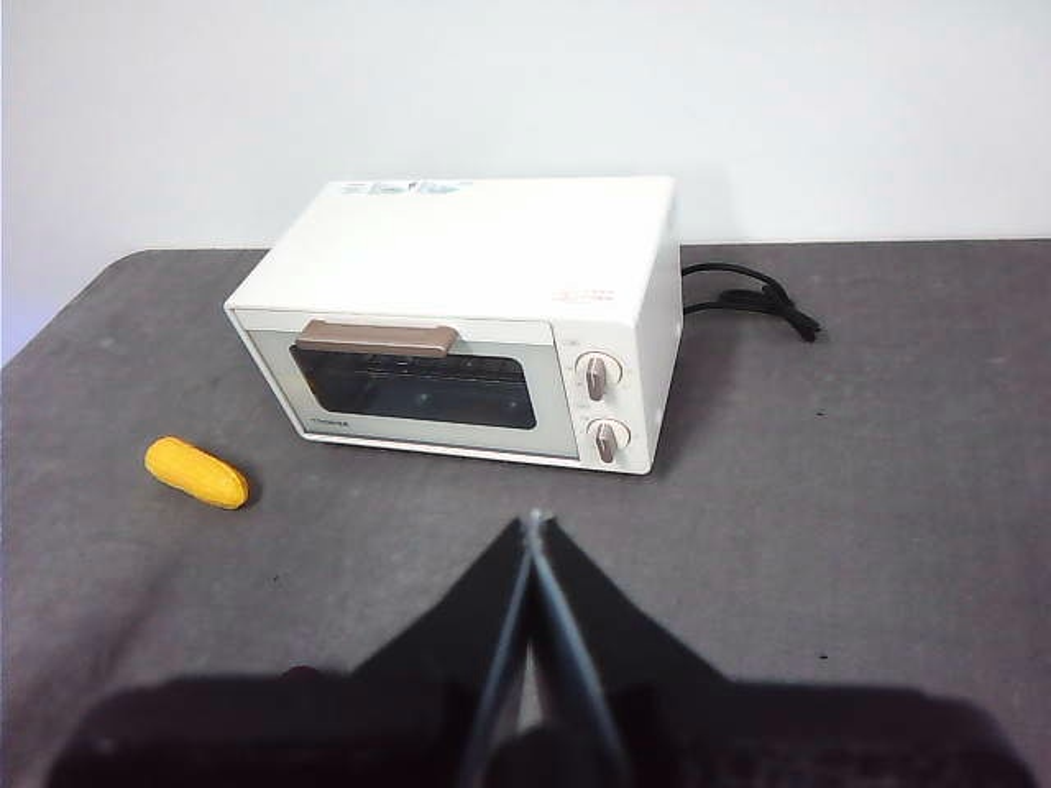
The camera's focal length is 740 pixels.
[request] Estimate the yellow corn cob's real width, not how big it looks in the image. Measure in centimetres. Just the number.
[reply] 4.2
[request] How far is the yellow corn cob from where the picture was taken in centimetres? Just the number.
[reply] 74.2
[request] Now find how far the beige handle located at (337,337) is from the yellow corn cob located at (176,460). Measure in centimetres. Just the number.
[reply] 26.7
